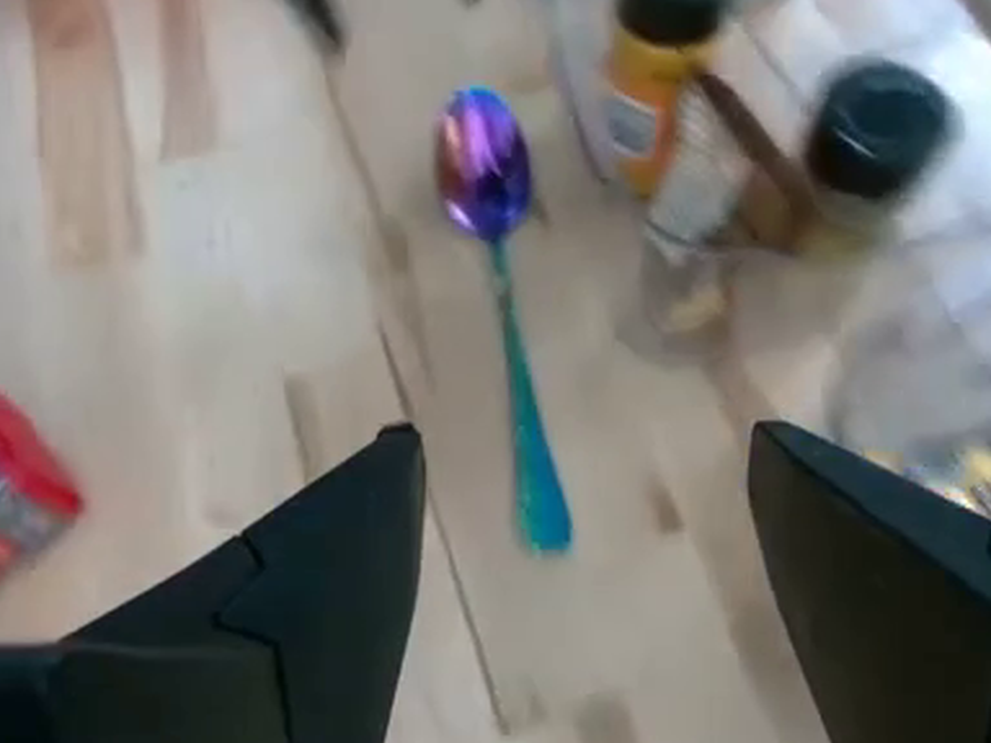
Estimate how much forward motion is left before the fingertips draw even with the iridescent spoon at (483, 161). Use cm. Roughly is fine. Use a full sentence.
The remaining forward travel before the fingers are even with the iridescent spoon at (483, 161) is 26cm.
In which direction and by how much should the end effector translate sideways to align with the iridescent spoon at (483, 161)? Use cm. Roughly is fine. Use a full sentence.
The lateral shift required before the jaws line up with the iridescent spoon at (483, 161) is 3cm left.
